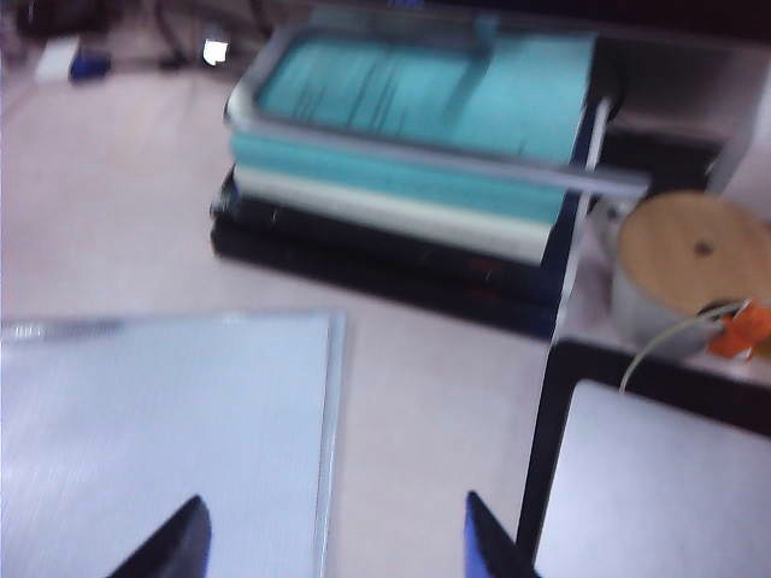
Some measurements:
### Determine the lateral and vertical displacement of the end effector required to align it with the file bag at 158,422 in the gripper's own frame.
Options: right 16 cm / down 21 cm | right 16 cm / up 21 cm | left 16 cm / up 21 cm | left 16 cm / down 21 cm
left 16 cm / down 21 cm

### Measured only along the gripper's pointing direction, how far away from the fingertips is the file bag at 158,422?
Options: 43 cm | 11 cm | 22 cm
22 cm

